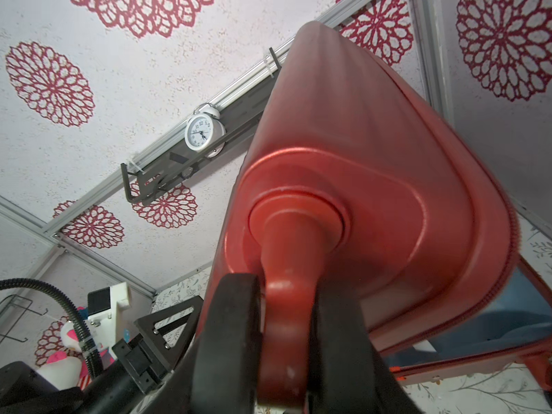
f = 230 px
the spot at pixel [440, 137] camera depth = 4.8 in
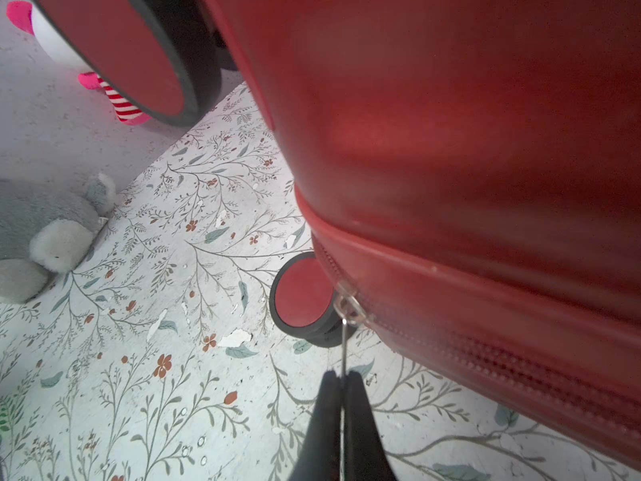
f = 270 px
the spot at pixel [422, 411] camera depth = 6.4 in
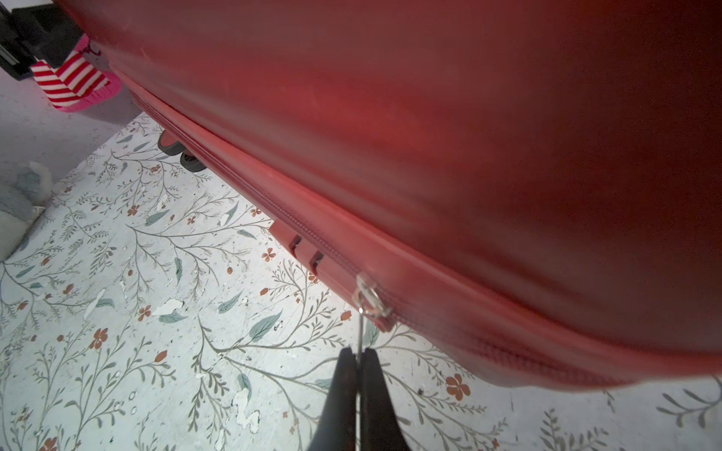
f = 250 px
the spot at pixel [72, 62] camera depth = 16.7 in
